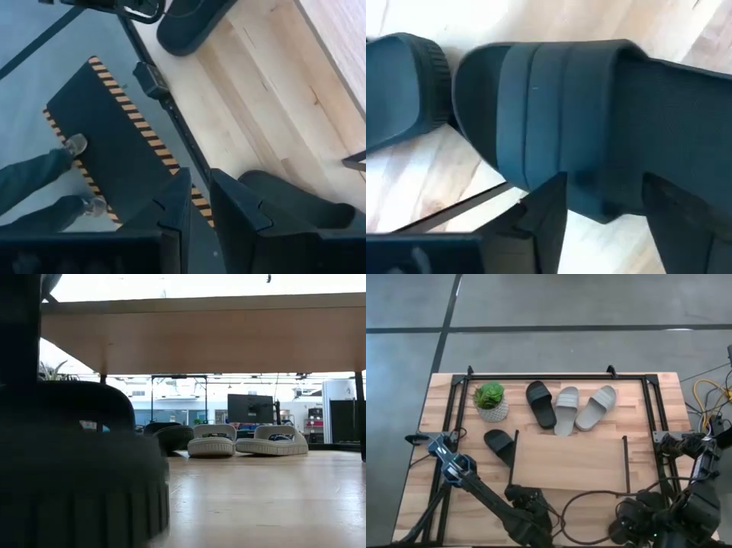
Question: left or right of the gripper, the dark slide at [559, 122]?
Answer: Left.

